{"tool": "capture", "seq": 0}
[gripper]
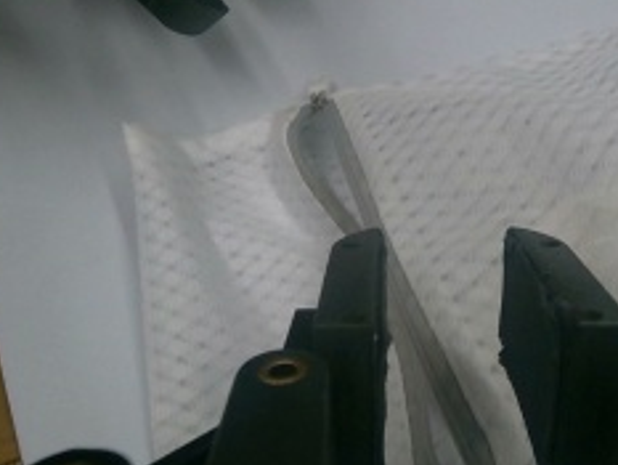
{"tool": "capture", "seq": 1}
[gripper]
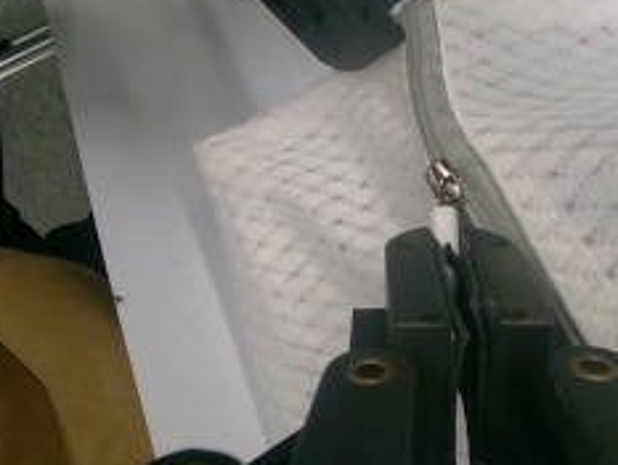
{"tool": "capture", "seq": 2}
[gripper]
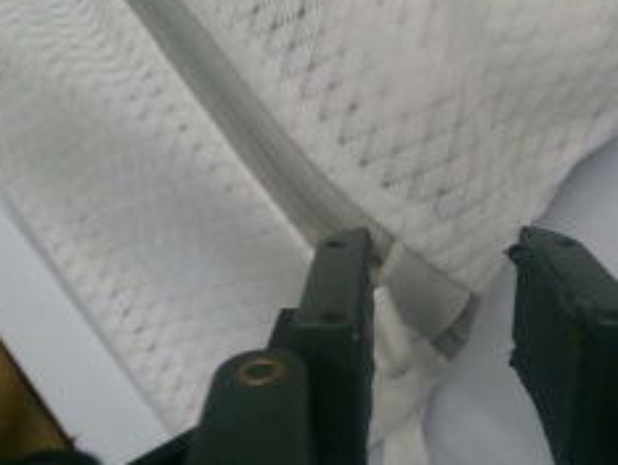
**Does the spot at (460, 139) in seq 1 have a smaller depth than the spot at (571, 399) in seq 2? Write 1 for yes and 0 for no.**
0

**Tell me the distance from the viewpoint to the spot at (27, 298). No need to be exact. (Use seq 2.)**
20 centimetres

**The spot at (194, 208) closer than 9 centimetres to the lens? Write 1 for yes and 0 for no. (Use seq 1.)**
0

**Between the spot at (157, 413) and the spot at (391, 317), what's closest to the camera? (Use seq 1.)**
The spot at (391, 317)

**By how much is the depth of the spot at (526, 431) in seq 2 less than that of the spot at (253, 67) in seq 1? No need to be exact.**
8 centimetres

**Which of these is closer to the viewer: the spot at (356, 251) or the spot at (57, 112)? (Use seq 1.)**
The spot at (356, 251)

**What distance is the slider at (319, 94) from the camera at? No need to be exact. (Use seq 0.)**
23 centimetres

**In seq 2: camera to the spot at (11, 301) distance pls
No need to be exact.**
20 centimetres

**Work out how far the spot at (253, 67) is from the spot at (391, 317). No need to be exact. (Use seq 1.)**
17 centimetres

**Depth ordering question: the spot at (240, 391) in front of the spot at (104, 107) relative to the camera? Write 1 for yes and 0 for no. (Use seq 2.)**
1

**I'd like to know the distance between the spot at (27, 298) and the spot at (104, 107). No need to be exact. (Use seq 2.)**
7 centimetres

